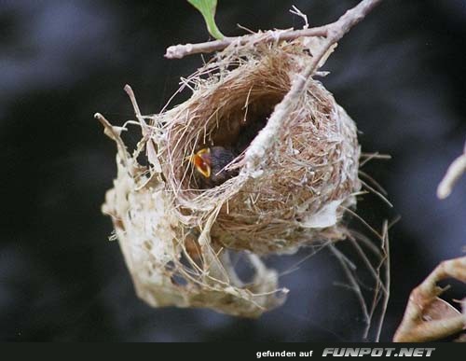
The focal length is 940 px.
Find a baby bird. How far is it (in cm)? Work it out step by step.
Pixel: (212, 166)
Edges: (196, 178), (232, 151)
Apparent span = √((232 − 196)² + (178 − 151)²) = 45 px
True span ≈ 1.9 cm
Depth = focal length × true span ÷ apparent span = 940 × 1.9 ÷ 45 = 39.7 cm
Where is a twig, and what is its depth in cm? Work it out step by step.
Pixel: (241, 41)
Edges: (165, 52), (325, 30)
Apparent span = √((325 − 165)² + (52 − 30)²) = 162 px
True span ≈ 5.7 cm
Depth = focal length × true span ÷ apparent span = 940 × 5.7 ÷ 162 = 33.1 cm
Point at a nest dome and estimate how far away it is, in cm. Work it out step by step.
Pixel: (282, 172)
Edges: (213, 63), (310, 241)
Apparent span = √((310 − 213)² + (241 − 63)²) = 203 px
True span ≈ 8.0 cm
Depth = focal length × true span ÷ apparent span = 940 × 8.0 ÷ 203 = 37.0 cm
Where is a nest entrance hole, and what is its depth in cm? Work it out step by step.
Pixel: (237, 118)
Edges: (188, 184), (278, 87)
Apparent span = √((278 − 188)² + (184 − 87)²) = 132 px
True span ≈ 5.8 cm
Depth = focal length × true span ÷ apparent span = 940 × 5.8 ÷ 132 = 41.3 cm
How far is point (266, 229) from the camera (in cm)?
37.7
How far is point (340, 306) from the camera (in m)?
0.454
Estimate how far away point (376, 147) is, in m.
0.430
